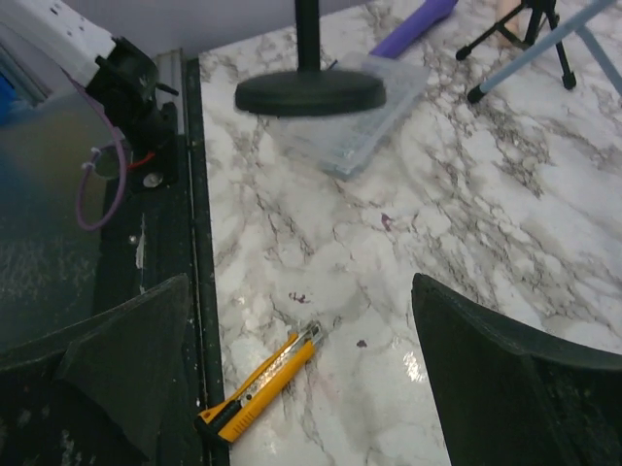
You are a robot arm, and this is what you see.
[request] camera to the spot at (34, 94) longer than camera to the spot at (62, 63)? Format: JSON
[reply] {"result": true}
[request] Length of the straight line joining the spot at (522, 178) and the spot at (494, 341) in cm? Format: JSON
[reply] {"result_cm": 42.2}
[request] Please tell me the depth of the spot at (25, 333) as seen from the camera. Use cm. Format: JSON
[reply] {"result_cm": 44.3}
